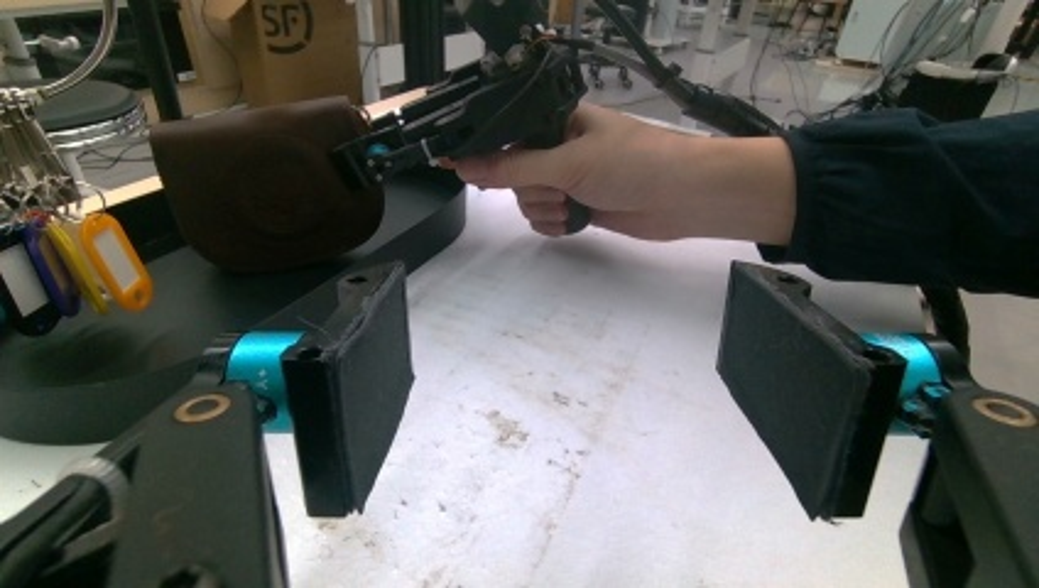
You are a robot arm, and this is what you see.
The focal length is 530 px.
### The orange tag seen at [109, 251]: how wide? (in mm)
17 mm

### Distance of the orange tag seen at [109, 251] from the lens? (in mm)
223 mm

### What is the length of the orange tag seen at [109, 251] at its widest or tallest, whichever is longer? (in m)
0.04 m

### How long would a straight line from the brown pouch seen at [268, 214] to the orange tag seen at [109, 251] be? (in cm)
8 cm

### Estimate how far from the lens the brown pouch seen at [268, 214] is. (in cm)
28 cm

